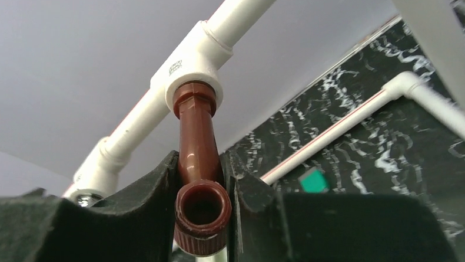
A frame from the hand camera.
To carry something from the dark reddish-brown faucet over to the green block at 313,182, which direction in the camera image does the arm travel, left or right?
right
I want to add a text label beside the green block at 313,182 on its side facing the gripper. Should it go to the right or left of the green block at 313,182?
left
